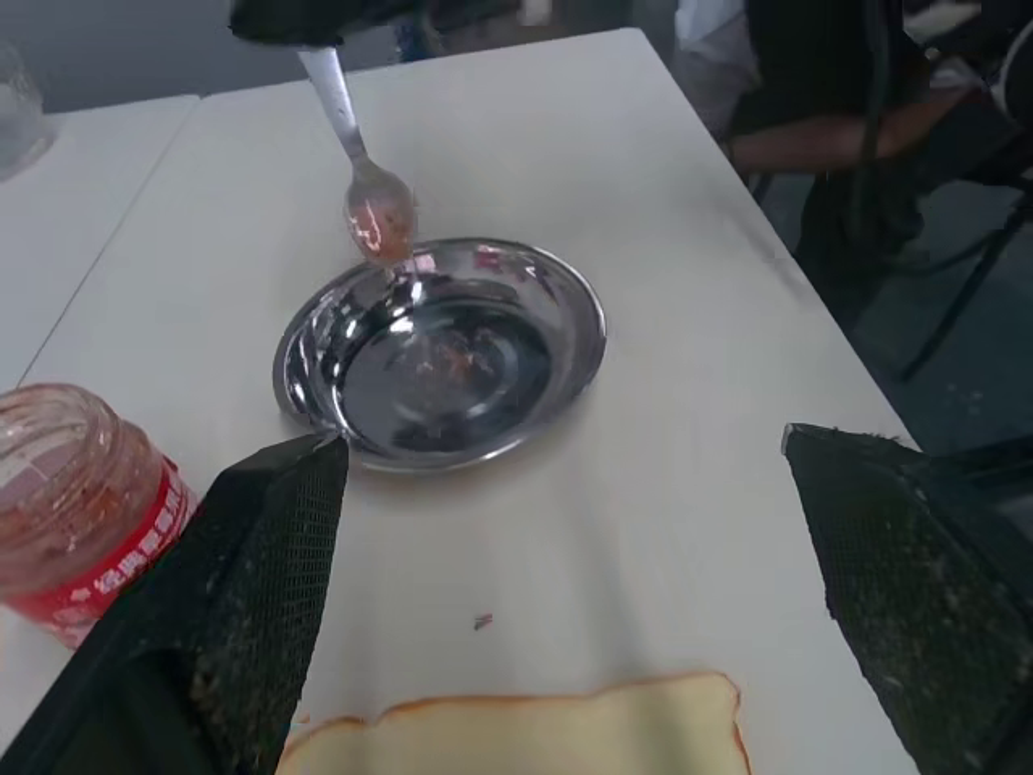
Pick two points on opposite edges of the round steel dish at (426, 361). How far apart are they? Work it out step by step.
Real size: about 13.5 cm
Endpoints: (287, 411), (597, 300)
Size in pixels = sqrt((597 - 287)^2 + (411 - 300)^2) = 329 px
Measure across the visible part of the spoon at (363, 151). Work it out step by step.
Real size: about 8.0 cm
Endpoints: (334, 49), (395, 261)
Size in pixels = sqrt((395 - 334)^2 + (261 - 49)^2) = 221 px
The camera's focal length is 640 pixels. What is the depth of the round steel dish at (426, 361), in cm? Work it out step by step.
Depth = focal length * real size / size in pixels = 640 * 13.5 / 329 = 26.3 cm
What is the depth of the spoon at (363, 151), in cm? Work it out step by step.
Depth = focal length * real size / size in pixels = 640 * 8.0 / 221 = 23.2 cm
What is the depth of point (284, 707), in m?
0.071
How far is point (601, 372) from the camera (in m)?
0.276
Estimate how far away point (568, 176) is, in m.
0.393
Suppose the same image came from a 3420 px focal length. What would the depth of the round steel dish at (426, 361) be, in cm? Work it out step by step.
Depth = focal length * real size / size in pixels = 3420 * 13.5 / 329 = 140.3 cm
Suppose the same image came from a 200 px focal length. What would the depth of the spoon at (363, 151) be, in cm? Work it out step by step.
Depth = focal length * real size / size in pixels = 200 * 8.0 / 221 = 7.2 cm
